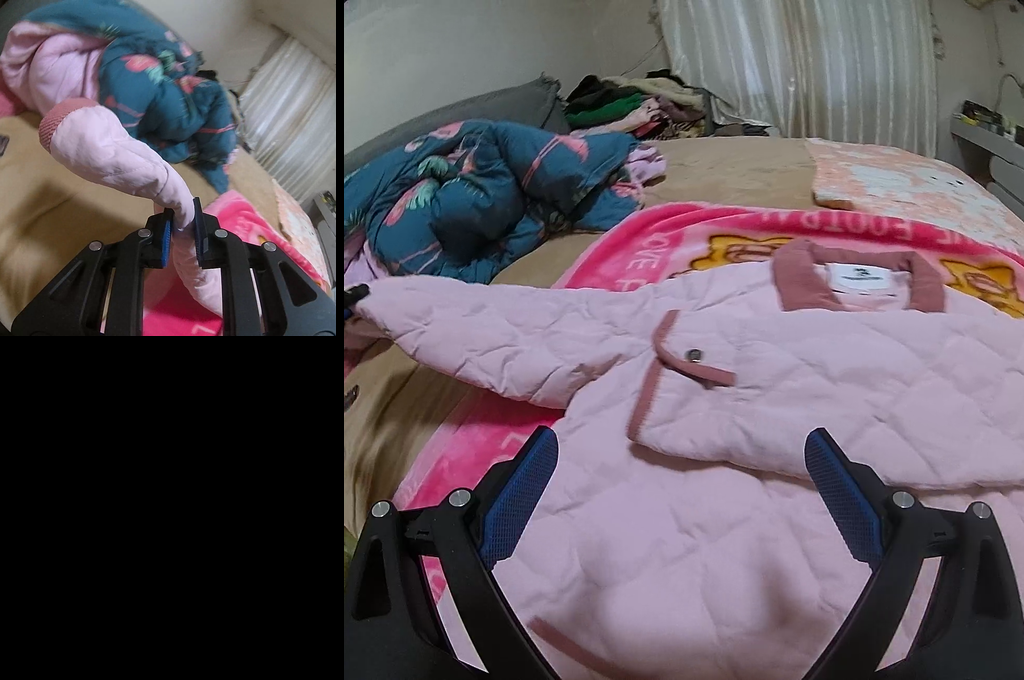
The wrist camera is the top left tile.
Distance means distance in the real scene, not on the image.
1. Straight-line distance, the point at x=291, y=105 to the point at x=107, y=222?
~108.6 in
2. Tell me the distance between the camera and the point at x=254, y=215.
About 21.8 in from the camera.
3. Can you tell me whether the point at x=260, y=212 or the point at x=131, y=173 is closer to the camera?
The point at x=131, y=173 is closer.
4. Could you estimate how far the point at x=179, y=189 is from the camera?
I'd estimate 3.4 in.
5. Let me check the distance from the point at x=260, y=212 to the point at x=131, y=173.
Just about 31.9 in.
